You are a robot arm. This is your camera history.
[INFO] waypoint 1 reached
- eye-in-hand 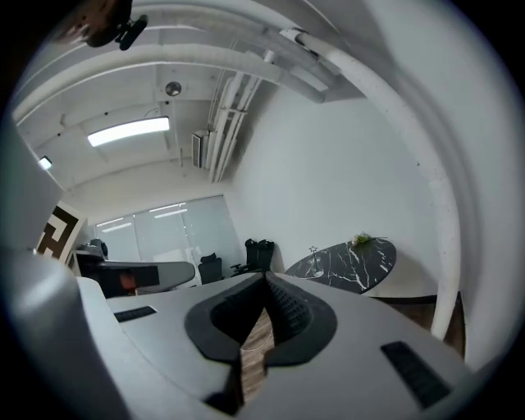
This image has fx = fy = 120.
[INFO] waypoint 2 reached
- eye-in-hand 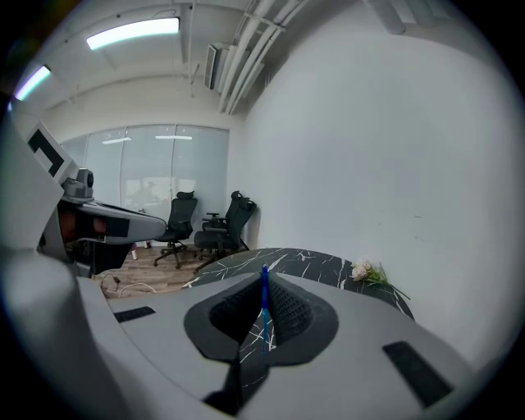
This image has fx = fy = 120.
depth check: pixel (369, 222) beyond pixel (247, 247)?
No.

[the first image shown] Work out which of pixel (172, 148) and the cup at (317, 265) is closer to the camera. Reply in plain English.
Comparing pixel (172, 148) and the cup at (317, 265), the smaller distance from the camera belongs to the cup at (317, 265).

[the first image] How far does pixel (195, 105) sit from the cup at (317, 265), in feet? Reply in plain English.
Going straight from the cup at (317, 265) to pixel (195, 105) covers 10.3 feet.

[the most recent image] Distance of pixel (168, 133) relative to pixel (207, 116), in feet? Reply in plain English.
The straight-line distance between pixel (207, 116) and pixel (168, 133) is 3.0 feet.

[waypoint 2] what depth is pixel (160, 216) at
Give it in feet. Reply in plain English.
The z-distance from the camera to pixel (160, 216) is 6.9 feet.

